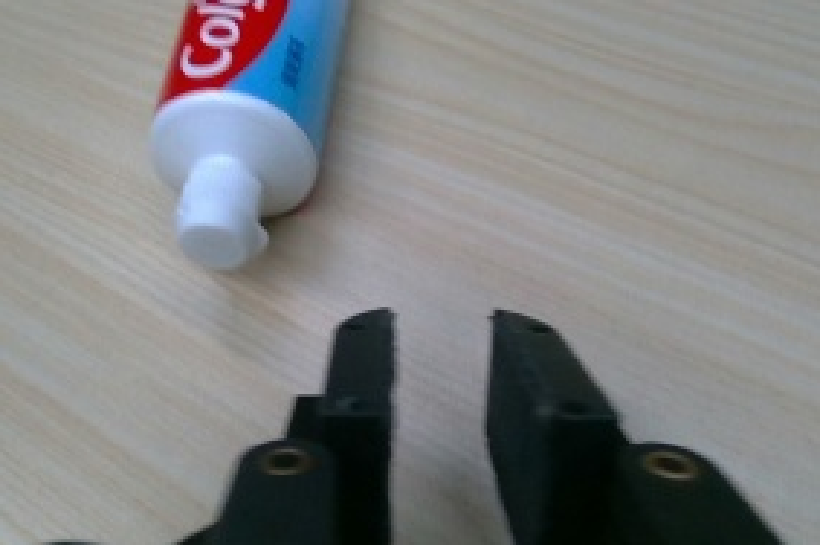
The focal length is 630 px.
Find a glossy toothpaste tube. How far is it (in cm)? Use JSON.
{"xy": [241, 120], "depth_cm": 13.4}
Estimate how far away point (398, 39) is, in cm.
19.5
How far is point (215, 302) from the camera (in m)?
0.153
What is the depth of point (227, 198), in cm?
13.2
